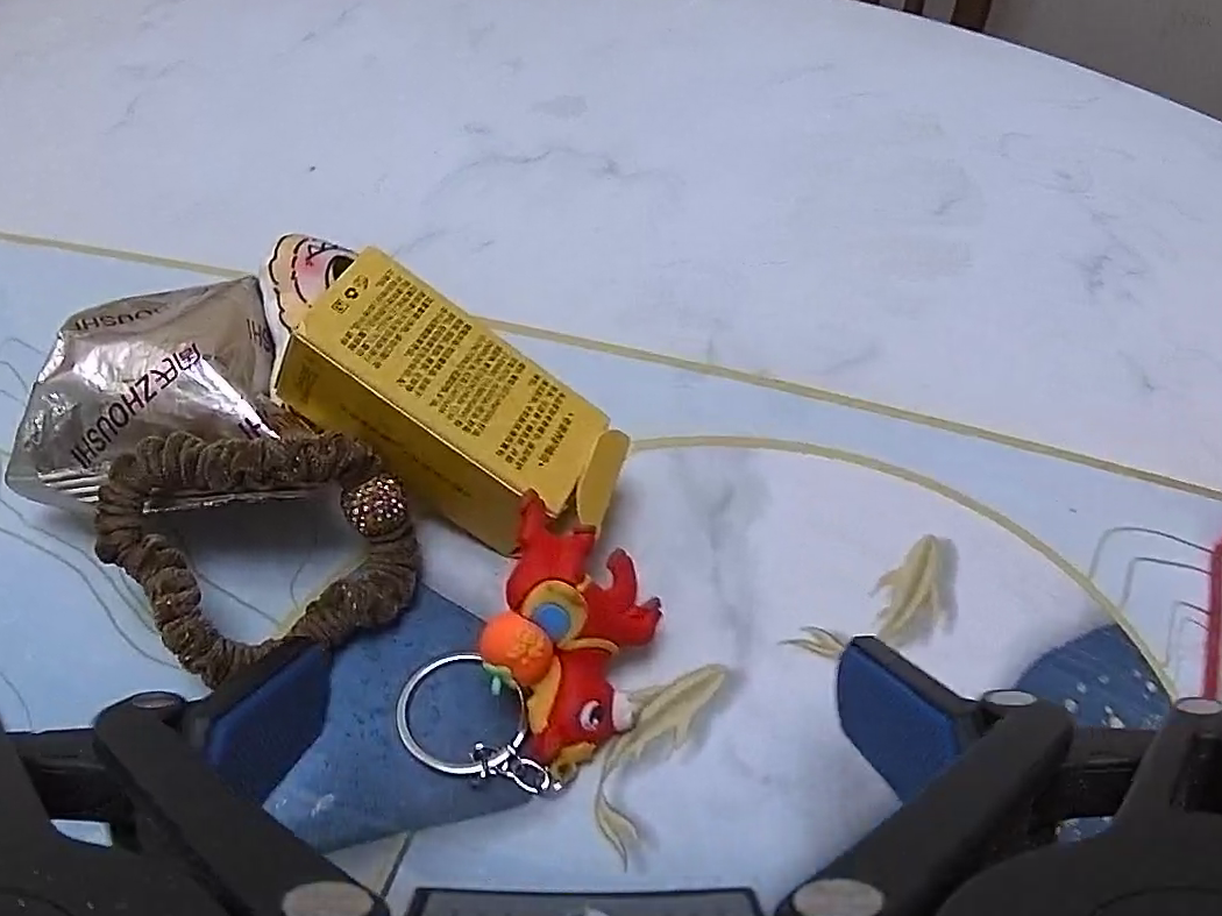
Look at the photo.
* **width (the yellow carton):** 1.6in
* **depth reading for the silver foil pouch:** 7.5in
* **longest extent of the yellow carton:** 3.1in
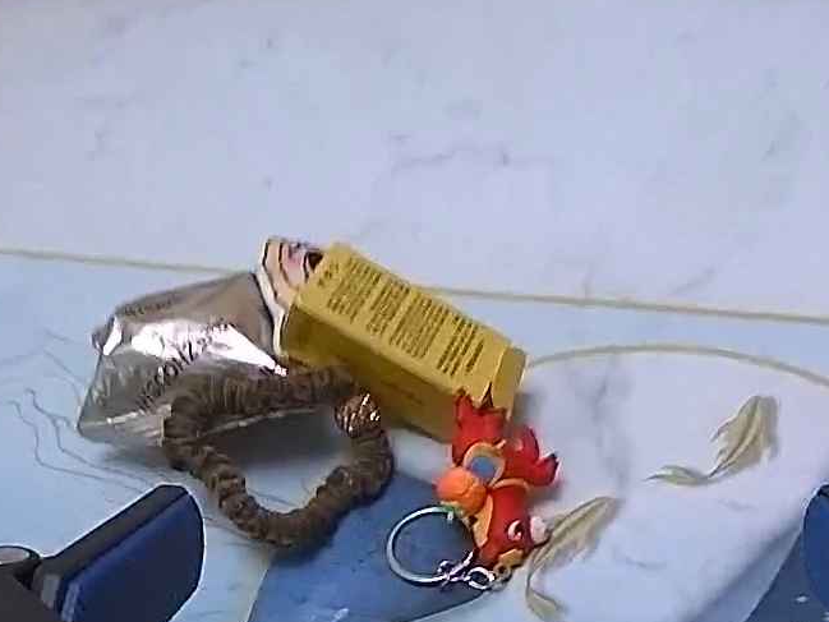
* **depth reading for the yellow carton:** 12.1in
